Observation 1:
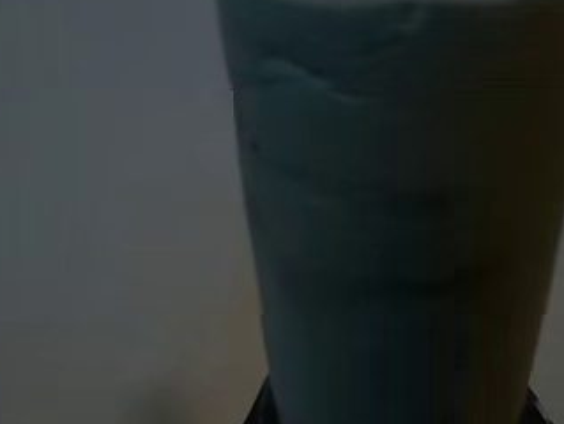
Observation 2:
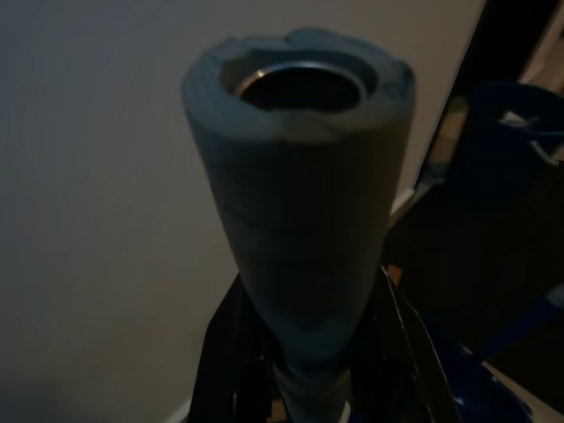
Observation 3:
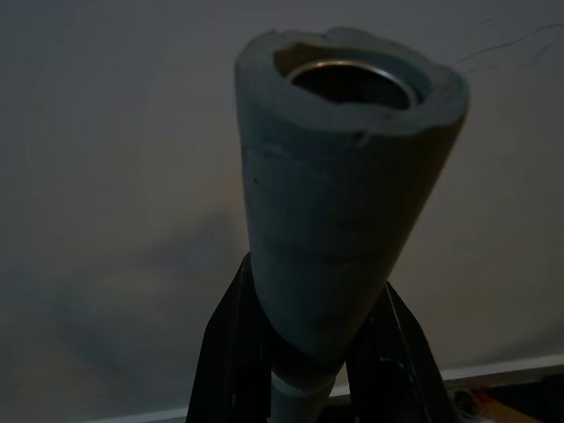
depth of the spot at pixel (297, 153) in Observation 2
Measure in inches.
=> 2.0
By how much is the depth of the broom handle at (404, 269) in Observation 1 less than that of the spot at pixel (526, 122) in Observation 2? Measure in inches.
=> 36.1
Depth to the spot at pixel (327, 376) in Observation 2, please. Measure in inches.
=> 3.1
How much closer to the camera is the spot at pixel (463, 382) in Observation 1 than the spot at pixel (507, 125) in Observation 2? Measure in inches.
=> 31.1
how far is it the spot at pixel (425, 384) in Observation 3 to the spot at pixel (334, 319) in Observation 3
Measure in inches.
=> 0.7
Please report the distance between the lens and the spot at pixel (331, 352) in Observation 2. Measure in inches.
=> 2.8
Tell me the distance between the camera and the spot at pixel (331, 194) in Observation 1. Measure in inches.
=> 2.1
